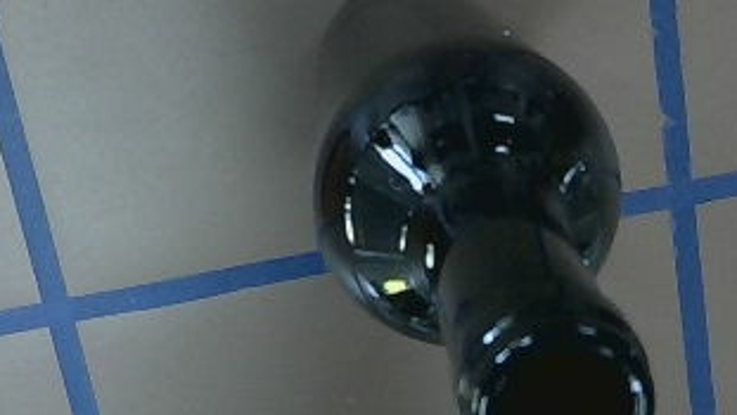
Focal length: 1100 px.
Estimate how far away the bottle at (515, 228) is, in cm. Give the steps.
Physical size ≈ 6.7 cm
Endpoints: (328, 258), (619, 213)
Apparent size = √((619 - 328)² + (258 - 213)²) = 294 px
Distance from the camera = focal length · physical size / apparent size = 1100 · 6.7 / 294 = 25.1 cm
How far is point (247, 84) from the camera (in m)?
0.398
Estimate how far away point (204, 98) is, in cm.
39.9
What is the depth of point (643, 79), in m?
0.406
